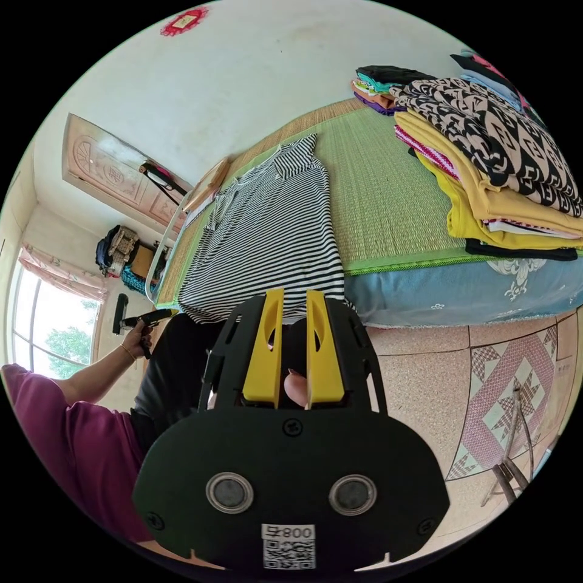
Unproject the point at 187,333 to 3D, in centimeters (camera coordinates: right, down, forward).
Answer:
(-35.7, 12.8, 50.3)

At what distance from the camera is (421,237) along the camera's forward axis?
20.1cm

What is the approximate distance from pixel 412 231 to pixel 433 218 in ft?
0.162

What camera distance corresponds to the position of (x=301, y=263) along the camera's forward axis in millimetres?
302

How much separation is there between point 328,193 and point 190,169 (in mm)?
1393

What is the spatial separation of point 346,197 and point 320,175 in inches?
5.45

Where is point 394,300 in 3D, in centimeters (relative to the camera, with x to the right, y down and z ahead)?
(16.3, 0.9, 24.6)

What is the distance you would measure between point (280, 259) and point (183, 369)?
42.5cm

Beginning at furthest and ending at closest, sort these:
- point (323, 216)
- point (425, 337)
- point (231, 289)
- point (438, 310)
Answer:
point (425, 337) → point (231, 289) → point (323, 216) → point (438, 310)

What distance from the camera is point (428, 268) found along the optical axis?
0.190m

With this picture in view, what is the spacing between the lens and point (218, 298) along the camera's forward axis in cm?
43.9

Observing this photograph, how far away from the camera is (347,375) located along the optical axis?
0.065 meters

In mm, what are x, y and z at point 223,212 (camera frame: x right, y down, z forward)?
(-306, -363, 657)

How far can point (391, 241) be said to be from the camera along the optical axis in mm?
227

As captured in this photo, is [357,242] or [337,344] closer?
[337,344]

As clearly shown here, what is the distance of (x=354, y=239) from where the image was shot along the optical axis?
0.863ft

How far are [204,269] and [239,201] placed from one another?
0.310m

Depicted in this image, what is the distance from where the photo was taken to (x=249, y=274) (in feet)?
1.266

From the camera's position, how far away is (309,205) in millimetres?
356

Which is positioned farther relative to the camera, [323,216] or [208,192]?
[208,192]

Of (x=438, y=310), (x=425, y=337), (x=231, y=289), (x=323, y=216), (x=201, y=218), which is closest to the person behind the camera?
(x=438, y=310)

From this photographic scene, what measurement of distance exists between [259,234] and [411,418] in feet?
2.933

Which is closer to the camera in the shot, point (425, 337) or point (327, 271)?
point (327, 271)
